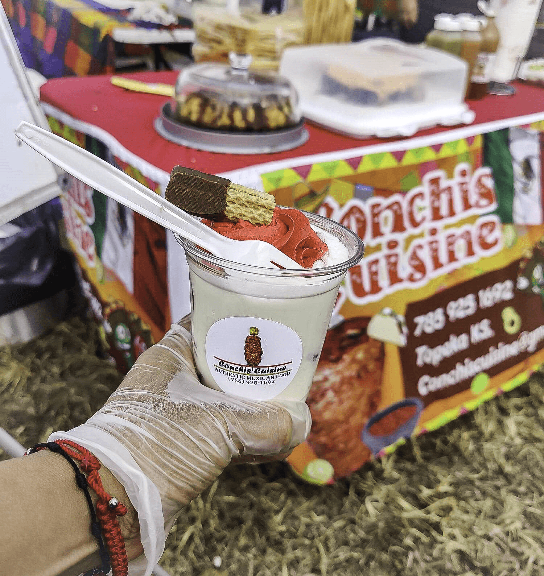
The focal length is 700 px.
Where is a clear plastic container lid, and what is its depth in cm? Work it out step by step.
Location: (378, 86)
Opposite edges: (281, 74), (463, 95)
Size in the image = √((463 − 281)² + (95 − 74)²) = 183 px
Physical size ≈ 36.7 cm
Depth = focal length × physical size / size in the image = 700 × 36.7 / 183 = 140.4 cm
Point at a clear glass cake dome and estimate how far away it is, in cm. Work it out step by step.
Location: (235, 98)
Opposite edges: (175, 91), (297, 104)
Size in the image = √((297 − 175)² + (104 − 91)²) = 123 px
Physical size ≈ 22.0 cm
Depth = focal length × physical size / size in the image = 700 × 22.0 / 123 = 125.2 cm
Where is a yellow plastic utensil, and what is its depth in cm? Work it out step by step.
Location: (143, 86)
Opposite edges: (110, 80), (173, 92)
Size in the image = √((173 − 110)² + (92 − 80)²) = 64 px
Physical size ≈ 13.9 cm
Depth = focal length × physical size / size in the image = 700 × 13.9 / 64 = 152.0 cm
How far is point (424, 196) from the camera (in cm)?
137.4
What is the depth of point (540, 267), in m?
1.644
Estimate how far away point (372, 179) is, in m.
1.298
